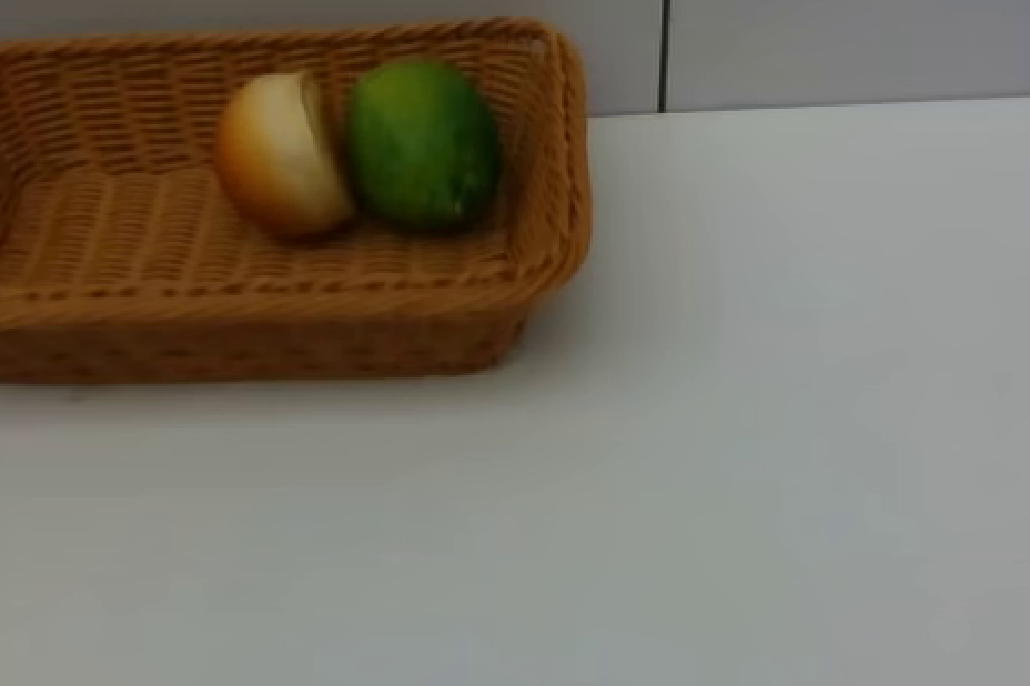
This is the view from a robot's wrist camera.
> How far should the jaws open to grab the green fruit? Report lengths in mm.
approximately 60 mm
